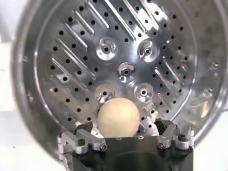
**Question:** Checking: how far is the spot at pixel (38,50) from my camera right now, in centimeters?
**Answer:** 21.4

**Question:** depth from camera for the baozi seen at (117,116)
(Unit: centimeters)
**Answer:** 23.5

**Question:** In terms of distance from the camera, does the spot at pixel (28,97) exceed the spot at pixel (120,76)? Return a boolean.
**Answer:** false

